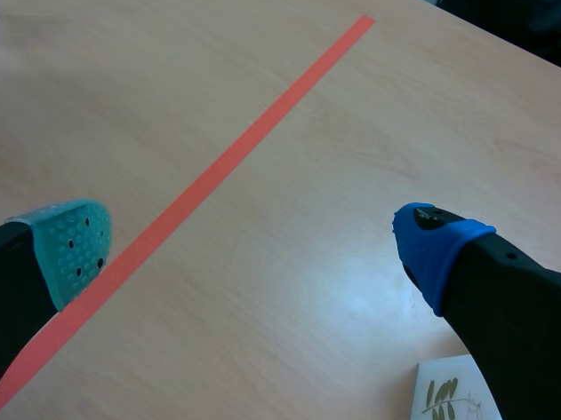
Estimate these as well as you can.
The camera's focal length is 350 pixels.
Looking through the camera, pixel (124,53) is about 39.2 cm away.
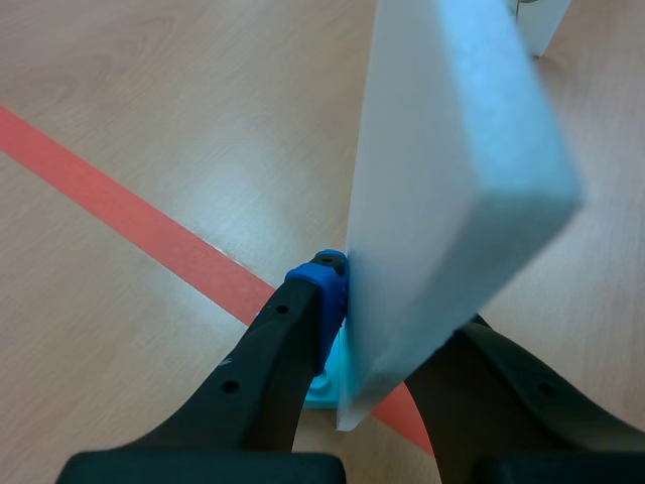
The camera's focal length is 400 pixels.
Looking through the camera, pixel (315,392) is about 13.6 cm away.
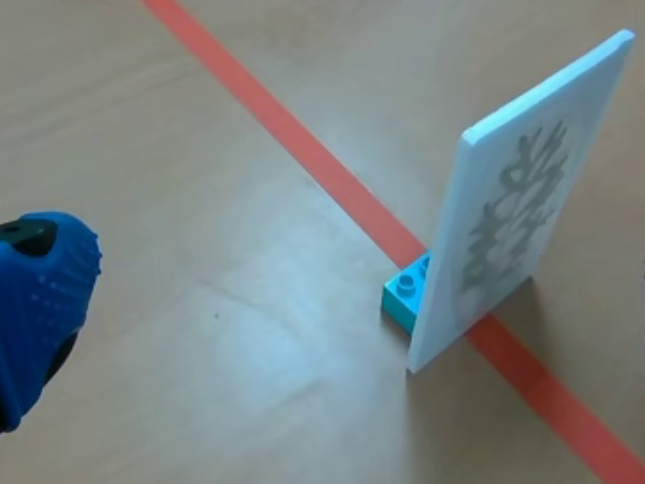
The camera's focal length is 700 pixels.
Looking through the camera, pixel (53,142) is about 39.7 cm away.
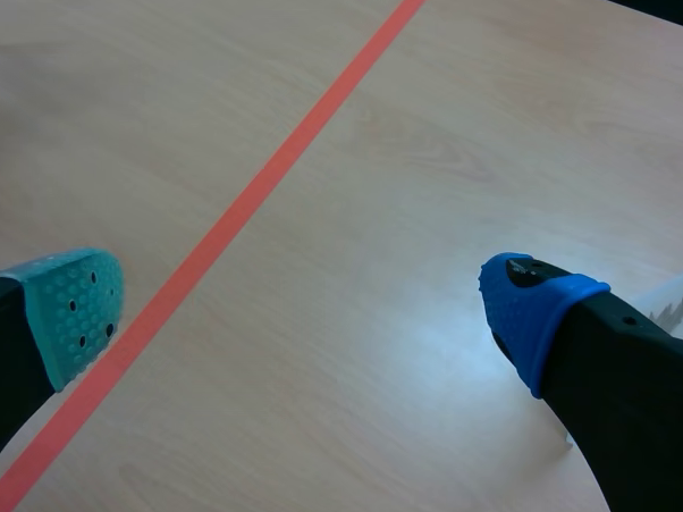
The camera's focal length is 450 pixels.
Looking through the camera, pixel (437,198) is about 37.1 cm away.
